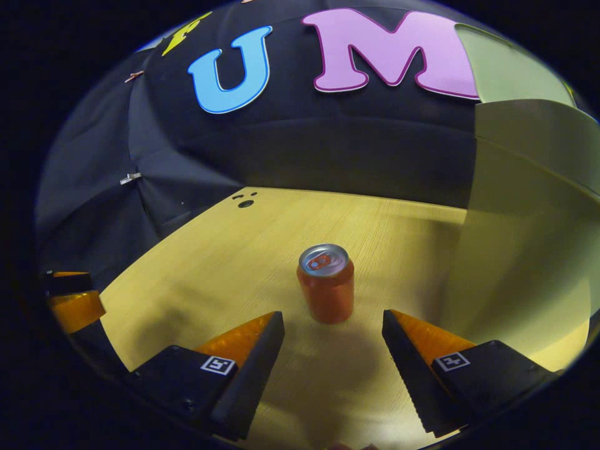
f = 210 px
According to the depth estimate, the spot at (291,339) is 227 millimetres from the camera.
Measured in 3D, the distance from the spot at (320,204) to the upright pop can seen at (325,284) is 379 millimetres.
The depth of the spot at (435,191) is 409 millimetres.
